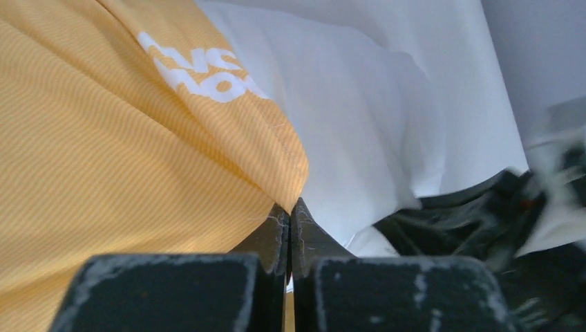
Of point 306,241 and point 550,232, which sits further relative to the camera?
point 550,232

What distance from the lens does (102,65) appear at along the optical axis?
0.599 ft

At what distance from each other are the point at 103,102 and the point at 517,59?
0.726 m

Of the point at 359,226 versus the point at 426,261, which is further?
the point at 359,226

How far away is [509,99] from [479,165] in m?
0.196

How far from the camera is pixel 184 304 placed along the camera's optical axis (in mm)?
31

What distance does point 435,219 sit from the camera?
210mm

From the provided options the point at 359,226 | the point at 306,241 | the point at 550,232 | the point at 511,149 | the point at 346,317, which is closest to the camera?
the point at 346,317

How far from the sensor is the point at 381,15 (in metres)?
0.498

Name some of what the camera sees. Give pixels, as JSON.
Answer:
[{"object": "pillow", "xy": [373, 124]}]

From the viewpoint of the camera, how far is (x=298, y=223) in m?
0.104

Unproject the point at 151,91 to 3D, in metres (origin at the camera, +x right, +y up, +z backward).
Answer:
(-0.090, 0.047, -0.185)

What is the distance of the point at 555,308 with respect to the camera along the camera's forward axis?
0.549 ft

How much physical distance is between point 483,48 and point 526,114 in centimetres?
17.4

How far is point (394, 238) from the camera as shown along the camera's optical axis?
0.249 m

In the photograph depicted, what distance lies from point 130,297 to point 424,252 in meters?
0.232

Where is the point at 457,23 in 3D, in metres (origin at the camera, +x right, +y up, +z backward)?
(0.308, 0.271, -0.559)

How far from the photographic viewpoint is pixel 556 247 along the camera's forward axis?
0.171 metres
